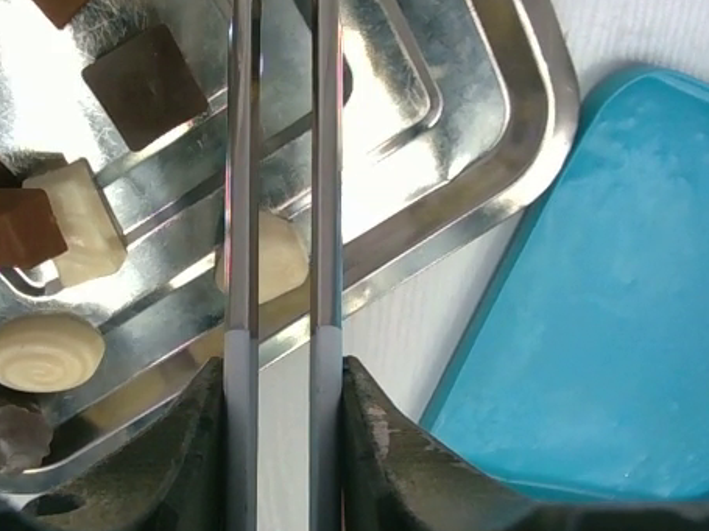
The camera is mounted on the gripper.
Prompt: With pixel columns counted from the left edge, is the metal tray at column 463, row 98's column minus the centre column positive or negative?
Response: Positive.

Prompt: After exchanging the two side halves of this picture, would the right half contain the part of the metal tray at column 463, row 98?
Response: No.

